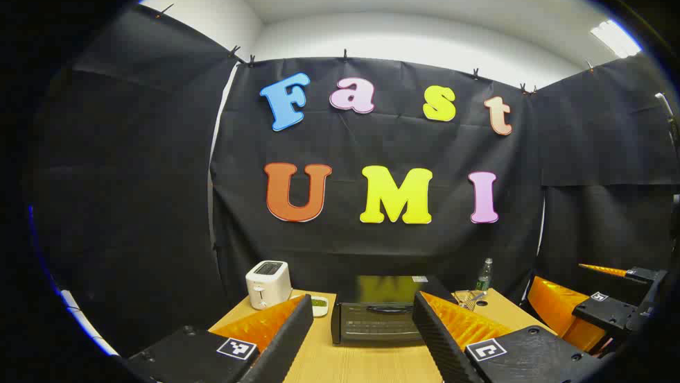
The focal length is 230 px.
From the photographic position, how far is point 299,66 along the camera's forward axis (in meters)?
0.989

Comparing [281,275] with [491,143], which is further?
[491,143]

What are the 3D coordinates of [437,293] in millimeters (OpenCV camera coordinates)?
(242, 294, 469)

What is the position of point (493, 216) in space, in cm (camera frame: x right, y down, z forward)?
(70.9, 12.4, 84.9)

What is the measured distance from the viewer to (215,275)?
0.855 meters

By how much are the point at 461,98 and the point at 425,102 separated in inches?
8.45

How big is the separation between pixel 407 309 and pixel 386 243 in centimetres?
45.9

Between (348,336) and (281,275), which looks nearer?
(348,336)

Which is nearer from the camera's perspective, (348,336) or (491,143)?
(348,336)

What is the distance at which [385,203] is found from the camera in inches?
35.72

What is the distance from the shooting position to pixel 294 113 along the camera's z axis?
96.2 centimetres

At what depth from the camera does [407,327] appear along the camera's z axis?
1.457ft

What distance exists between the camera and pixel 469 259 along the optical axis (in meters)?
0.844

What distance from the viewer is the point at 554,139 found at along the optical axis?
27.41 inches

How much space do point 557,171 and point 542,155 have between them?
162 millimetres

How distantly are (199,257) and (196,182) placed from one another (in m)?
0.358

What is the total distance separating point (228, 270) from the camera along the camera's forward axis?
899mm

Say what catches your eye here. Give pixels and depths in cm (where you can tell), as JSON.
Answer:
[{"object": "white plastic toaster", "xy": [269, 284], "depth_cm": 62.2}, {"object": "glass door", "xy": [379, 311]}, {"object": "green label", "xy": [484, 275], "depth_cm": 63.9}]
